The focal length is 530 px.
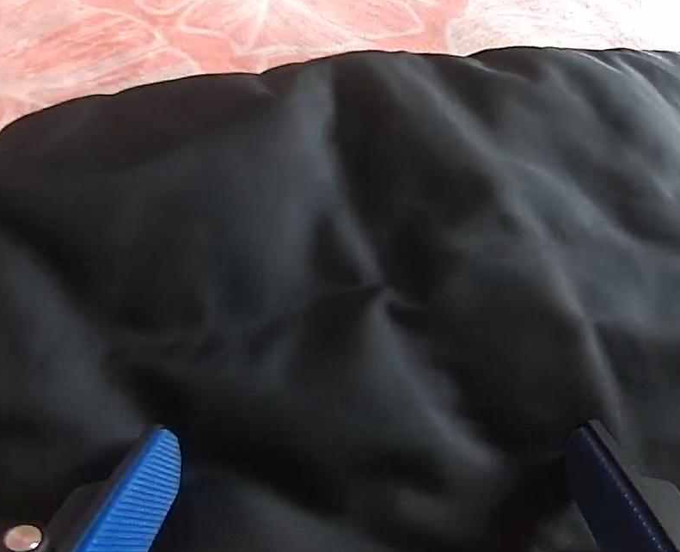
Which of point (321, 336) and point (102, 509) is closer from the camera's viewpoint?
point (102, 509)

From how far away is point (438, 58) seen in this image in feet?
0.591

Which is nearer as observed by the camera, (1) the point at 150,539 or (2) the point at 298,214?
(1) the point at 150,539

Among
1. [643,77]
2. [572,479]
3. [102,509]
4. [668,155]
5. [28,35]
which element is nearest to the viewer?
[102,509]

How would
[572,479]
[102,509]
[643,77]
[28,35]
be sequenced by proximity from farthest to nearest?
[28,35], [643,77], [572,479], [102,509]

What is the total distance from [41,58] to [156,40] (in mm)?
61

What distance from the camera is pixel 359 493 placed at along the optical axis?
10.5 cm

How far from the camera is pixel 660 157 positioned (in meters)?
0.158

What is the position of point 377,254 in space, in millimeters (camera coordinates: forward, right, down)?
(136, 10, -6)

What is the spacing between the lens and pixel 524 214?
0.457 feet

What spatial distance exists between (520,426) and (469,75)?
0.406 feet

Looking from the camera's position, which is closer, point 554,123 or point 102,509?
point 102,509

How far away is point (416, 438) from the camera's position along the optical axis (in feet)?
0.357

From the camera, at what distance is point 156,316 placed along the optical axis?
0.123 meters

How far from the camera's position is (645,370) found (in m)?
0.115

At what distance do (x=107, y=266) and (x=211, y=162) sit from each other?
4.0cm

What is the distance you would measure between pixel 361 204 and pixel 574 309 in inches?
2.48

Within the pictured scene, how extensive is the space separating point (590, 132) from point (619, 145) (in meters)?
0.011

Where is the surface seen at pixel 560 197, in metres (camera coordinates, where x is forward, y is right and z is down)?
(0.145, 0.065, -0.023)

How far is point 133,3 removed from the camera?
0.240m

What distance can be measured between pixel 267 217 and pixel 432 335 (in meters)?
0.052

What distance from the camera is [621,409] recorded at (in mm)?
110

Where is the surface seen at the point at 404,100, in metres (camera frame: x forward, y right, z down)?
(0.163, 0.020, -0.057)
